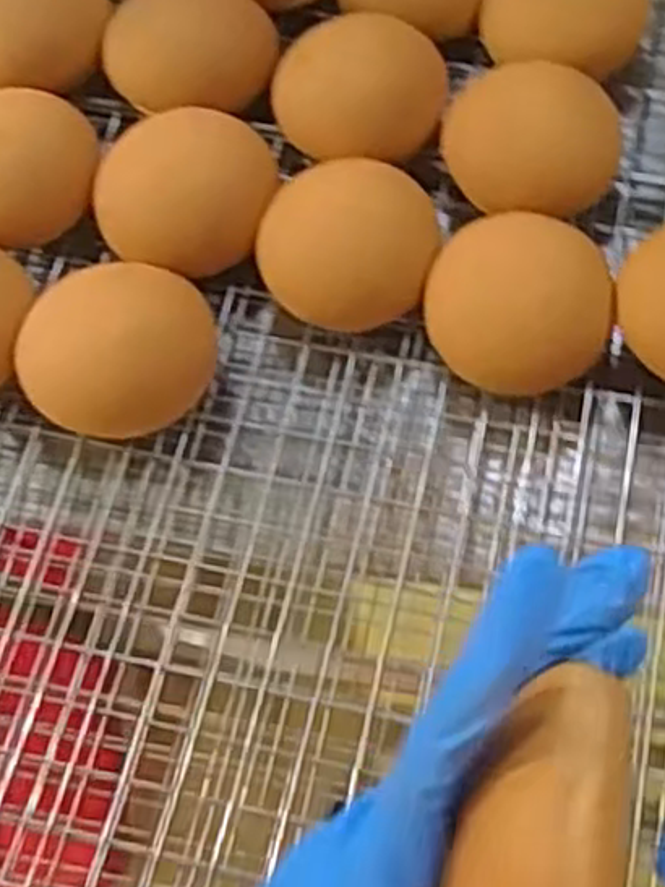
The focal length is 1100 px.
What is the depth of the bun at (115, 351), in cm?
57.9
